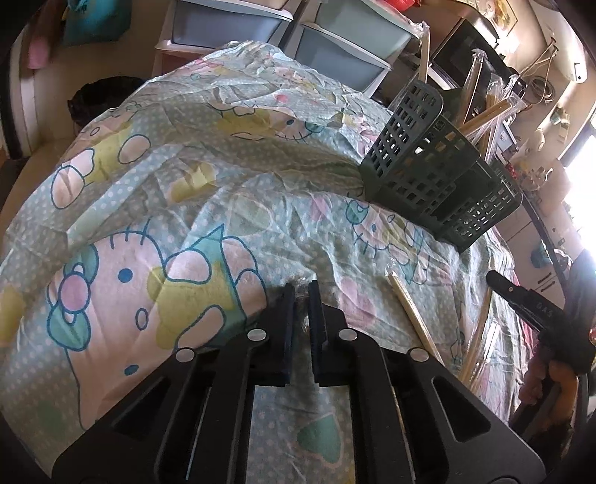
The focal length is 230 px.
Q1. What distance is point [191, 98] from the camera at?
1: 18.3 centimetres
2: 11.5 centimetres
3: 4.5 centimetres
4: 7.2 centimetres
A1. 1

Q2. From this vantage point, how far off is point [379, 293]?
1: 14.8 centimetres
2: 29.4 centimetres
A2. 1

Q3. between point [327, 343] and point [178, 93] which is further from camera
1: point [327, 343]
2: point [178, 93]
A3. 2

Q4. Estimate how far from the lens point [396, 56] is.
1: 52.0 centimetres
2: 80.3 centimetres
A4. 1

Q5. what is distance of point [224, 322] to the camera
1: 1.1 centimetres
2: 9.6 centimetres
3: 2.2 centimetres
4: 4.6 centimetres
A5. 2

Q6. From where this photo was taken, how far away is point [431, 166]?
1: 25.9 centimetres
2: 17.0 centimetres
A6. 2

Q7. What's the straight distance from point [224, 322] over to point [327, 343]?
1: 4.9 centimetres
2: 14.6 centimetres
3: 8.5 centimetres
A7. 1

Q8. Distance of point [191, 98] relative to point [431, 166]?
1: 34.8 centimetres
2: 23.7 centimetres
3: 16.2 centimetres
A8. 2

